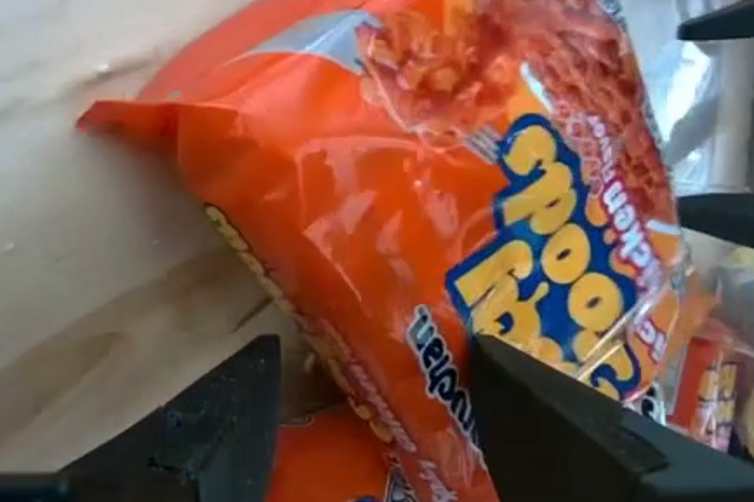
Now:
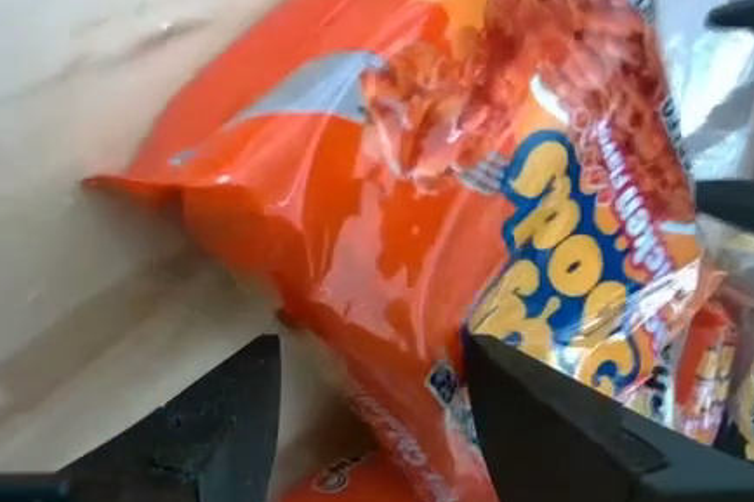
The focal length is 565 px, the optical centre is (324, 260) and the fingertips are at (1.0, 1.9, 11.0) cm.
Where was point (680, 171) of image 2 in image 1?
[662, 172]
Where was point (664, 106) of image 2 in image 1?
[646, 109]
